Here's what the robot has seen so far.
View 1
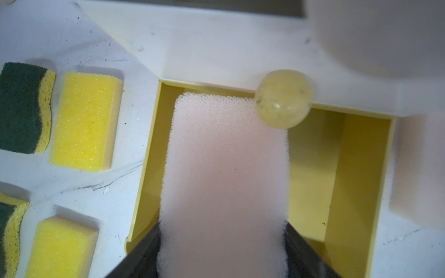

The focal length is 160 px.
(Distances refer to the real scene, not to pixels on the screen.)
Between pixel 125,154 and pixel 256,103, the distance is 7.8 inches.
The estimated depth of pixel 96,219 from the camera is 8.2 inches.
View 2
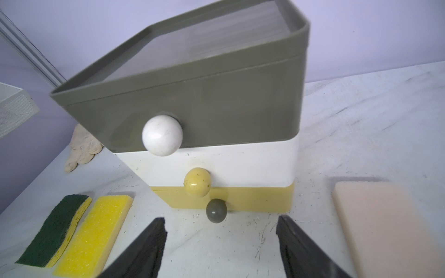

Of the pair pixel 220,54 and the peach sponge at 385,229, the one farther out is the peach sponge at 385,229.
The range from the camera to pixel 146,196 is 12.0 inches.
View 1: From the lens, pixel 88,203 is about 8.3 inches away.
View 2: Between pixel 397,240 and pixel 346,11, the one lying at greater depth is pixel 346,11.
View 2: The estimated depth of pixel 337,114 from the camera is 12.2 inches.
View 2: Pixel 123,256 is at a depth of 2.5 inches.
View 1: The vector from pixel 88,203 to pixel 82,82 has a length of 5.8 inches.
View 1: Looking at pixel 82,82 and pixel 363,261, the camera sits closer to pixel 363,261.
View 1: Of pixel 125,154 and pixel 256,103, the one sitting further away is pixel 125,154.
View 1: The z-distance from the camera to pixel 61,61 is 9.0 inches.
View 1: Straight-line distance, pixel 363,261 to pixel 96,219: 11.4 inches.
